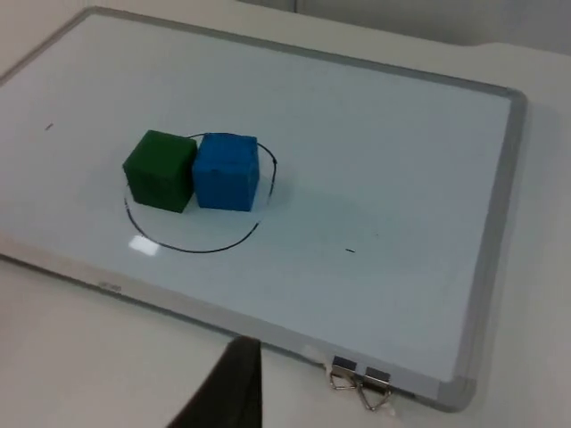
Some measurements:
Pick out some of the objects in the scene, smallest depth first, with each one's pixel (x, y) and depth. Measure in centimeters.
blue cube: [226, 168]; 46.9 cm
green cube: [158, 171]; 47.3 cm
whiteboard: [368, 243]; 47.8 cm

